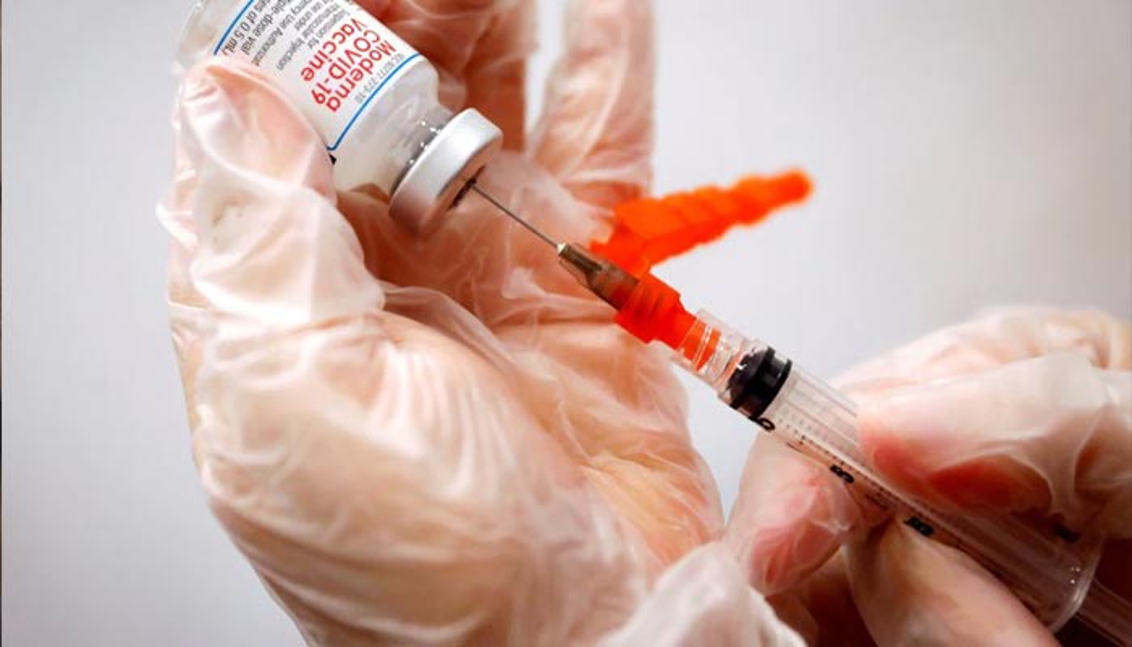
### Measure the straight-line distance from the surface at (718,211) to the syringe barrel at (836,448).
~5.0cm

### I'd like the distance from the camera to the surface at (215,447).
~19.3cm

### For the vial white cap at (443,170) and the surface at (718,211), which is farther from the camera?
The surface at (718,211)

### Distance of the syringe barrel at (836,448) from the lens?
~22.1cm

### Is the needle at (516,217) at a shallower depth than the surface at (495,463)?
No

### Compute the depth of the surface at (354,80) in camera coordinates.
~20.5cm

